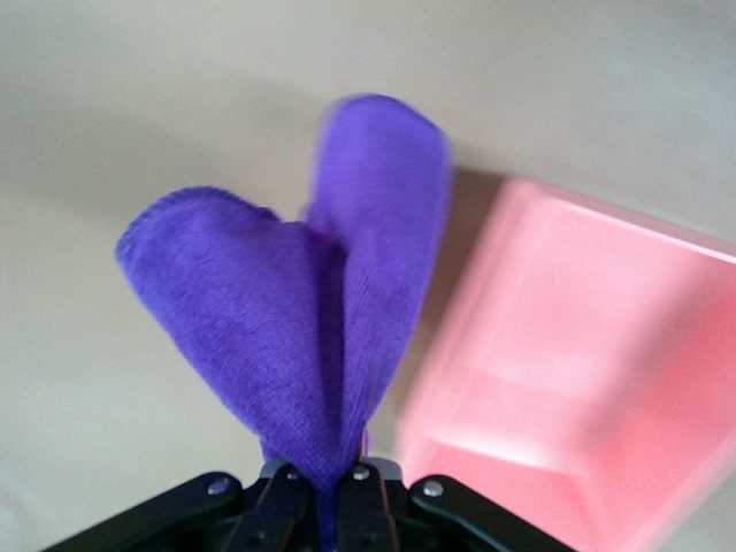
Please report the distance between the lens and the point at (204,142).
35.7 cm
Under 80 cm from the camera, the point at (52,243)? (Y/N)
Y
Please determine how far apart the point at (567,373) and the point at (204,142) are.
40.2 cm
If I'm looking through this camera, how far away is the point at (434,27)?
31.6 cm
